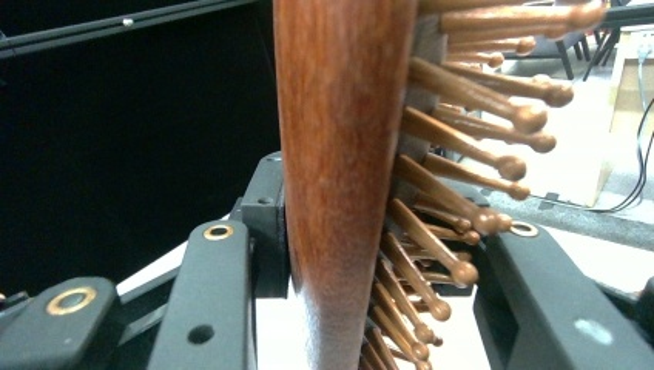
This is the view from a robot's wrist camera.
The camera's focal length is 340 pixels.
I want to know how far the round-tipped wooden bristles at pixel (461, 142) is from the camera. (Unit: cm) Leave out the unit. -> 6.0
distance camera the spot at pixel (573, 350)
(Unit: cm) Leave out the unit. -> 4.9
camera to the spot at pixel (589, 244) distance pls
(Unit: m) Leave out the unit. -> 0.395
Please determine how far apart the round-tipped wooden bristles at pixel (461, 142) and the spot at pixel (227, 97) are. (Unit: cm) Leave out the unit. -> 127.7
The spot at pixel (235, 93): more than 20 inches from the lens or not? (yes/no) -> Yes.
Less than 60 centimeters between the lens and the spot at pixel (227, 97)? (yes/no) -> No.
